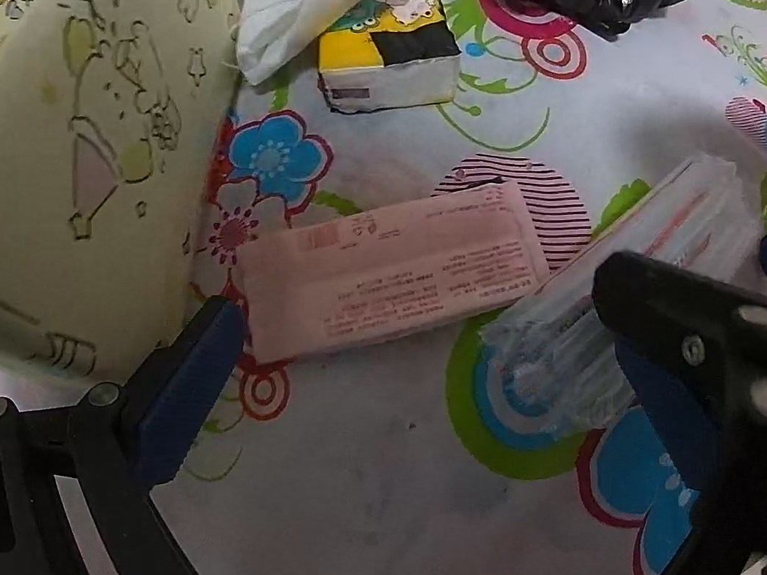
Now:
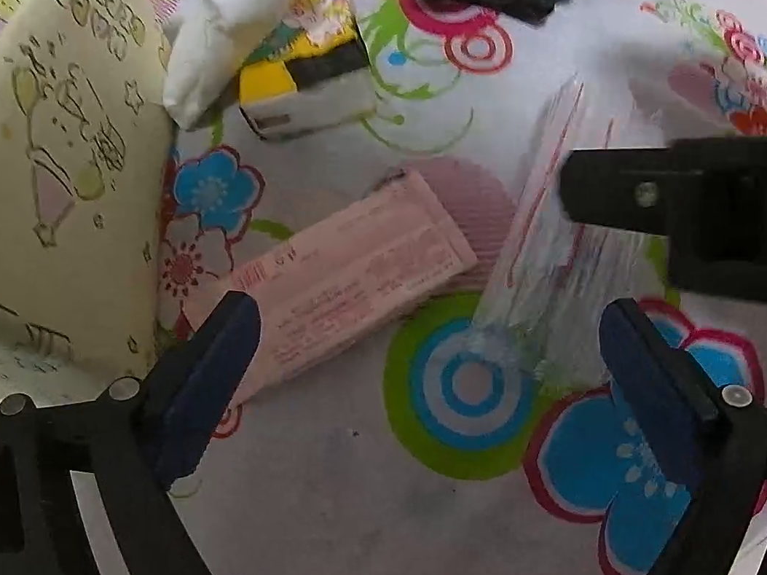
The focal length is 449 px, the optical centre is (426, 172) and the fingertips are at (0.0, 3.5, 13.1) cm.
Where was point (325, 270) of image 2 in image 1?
[401, 255]
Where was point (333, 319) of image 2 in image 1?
[398, 304]
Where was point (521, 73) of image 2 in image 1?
[594, 83]
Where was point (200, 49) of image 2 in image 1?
out of view
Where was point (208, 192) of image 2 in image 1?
[268, 157]
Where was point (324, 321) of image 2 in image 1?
[388, 304]
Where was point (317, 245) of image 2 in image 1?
[397, 226]
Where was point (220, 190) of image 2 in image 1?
[282, 156]
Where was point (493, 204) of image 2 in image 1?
[569, 214]
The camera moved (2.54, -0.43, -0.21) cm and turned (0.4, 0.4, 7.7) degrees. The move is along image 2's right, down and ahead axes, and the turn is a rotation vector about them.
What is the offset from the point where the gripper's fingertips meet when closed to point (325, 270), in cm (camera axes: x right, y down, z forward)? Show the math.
In image 1: (401, 255)
Lens distortion: small
Without the rotation = (401, 255) rotated by (-0.4, -0.4, -7.7) degrees = (409, 261)
Shift in x = 409 - 325 = 84 px
Pixels from centre = 409 - 426 = -17 px
Depth = (focal length × move right - pixels from centre × move ahead) / shift = (449 × 2.54 - (-17) × (-0.21)) / 84 = (1140.46 - 3.57) / 84 = 1136.89 / 84 = 13.5 cm
Right of the camera ≈ -3.2 cm
Down from the camera ≈ 3.1 cm
From the fingertips = (right, down, depth) - fingertips = (-3.2, 3.1, 13.5) - (0.0, 3.5, 13.1) = (-3.2, -0.4, 0.4) cm
Is that point where the fingertips would close? maybe
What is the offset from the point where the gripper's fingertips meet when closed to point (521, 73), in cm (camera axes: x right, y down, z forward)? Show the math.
In image 1: (594, 83)
Lens distortion: too large to triangulate
Estimated depth ≈ 18.5 cm
Right of the camera = (x - centre x) × depth / focal length = (521 - 426) × 18.5 / 449 = 3.9 cm
Down from the camera = (y - centre y) × depth / focal length = (73 - 172) × 18.5 / 449 = -4.1 cm
From the fingertips = (right, down, depth) - fingertips = (3.9, -4.1, 18.5) - (0.0, 3.5, 13.1) = (3.9, -7.6, 5.4) cm
Is that point where the fingertips would close? no
